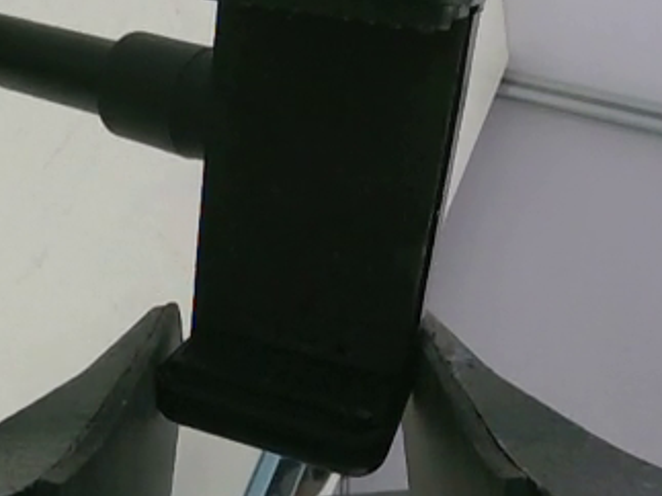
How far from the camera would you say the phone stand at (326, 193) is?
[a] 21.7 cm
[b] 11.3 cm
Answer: [b] 11.3 cm
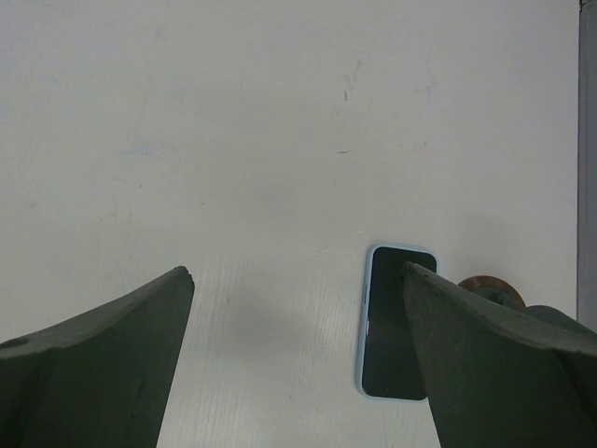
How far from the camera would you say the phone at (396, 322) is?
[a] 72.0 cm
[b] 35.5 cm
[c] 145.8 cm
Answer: [b] 35.5 cm
